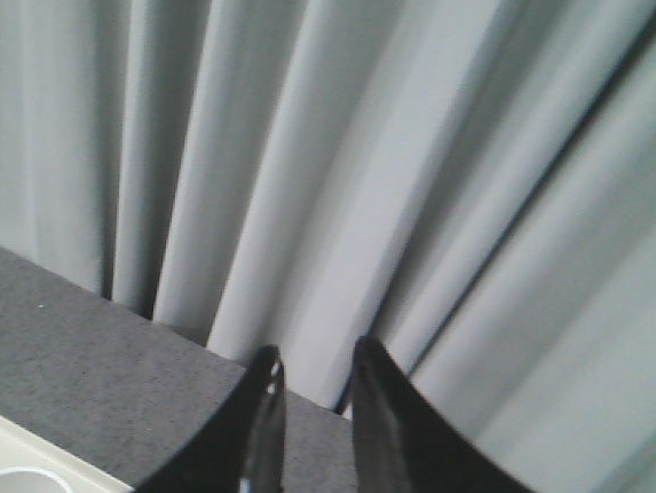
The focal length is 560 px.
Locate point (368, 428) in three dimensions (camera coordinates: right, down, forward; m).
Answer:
(0.007, 0.030, 0.095)

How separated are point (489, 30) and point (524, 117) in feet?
0.285

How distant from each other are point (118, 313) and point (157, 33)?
0.360 meters

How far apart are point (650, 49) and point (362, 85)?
0.783 feet

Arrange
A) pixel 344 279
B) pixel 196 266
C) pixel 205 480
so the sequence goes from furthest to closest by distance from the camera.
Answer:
1. pixel 196 266
2. pixel 344 279
3. pixel 205 480

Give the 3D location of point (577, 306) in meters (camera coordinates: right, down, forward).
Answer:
(0.255, 0.061, 0.590)

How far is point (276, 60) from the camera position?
0.543 m

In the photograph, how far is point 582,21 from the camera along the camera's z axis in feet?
1.440

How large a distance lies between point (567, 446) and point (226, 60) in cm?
54.8

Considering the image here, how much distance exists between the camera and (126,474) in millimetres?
566

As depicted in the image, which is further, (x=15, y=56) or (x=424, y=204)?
(x=15, y=56)

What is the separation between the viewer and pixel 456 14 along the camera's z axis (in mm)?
450

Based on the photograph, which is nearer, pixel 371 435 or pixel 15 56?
pixel 371 435

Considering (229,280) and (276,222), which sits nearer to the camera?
(276,222)

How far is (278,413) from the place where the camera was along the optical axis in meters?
0.095

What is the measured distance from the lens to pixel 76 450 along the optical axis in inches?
22.44

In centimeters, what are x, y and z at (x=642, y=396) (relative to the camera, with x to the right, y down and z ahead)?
(30.8, 14.6, 57.0)

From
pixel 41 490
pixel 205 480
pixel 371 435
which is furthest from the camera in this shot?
pixel 41 490

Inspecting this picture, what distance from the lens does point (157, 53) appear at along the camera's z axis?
0.564 meters

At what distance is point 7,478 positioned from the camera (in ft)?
1.466

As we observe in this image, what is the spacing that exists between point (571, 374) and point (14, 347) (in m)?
0.619

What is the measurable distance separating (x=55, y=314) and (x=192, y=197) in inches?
9.47

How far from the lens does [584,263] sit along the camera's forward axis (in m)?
0.547
